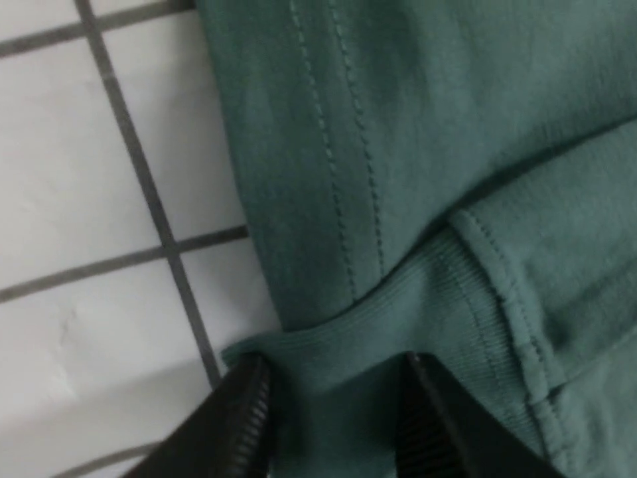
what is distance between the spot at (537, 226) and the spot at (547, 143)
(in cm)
1.5cm

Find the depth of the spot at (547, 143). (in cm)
10.8cm

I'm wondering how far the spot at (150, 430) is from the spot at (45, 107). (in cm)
6.5cm

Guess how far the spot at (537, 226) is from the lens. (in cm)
10.7cm

